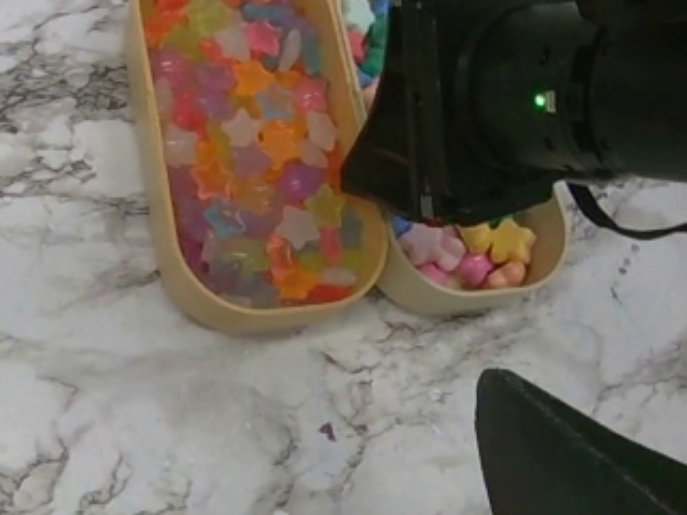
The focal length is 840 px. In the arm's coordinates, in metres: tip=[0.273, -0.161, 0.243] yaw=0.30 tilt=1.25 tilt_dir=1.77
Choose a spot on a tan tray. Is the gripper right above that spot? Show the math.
Tan tray: pixel (396, 275)
Where the gripper would land: (83, 511)
Error right in the image ~ 0.136 m
Error up in the image ~ 0.110 m
Image right, in the arm's axes = (cos(yaw), sin(yaw)) = (cos(0.30), sin(0.30)) = (0.955, 0.296)
Image up, in the arm's axes = (-sin(yaw), cos(yaw)) = (-0.296, 0.955)
Move = error right * image right + error up * image up = 0.136 * (0.955, 0.296) + 0.110 * (-0.296, 0.955) = (0.097, 0.145) m
Target = tip + move = (0.273, -0.161) + (0.097, 0.145) = (0.370, -0.016) m
Distance to move = sqrt(0.097**2 + 0.145**2) = 0.174 m
Lined up (within 0.02 m)? 0.174 >= 0.02, so no
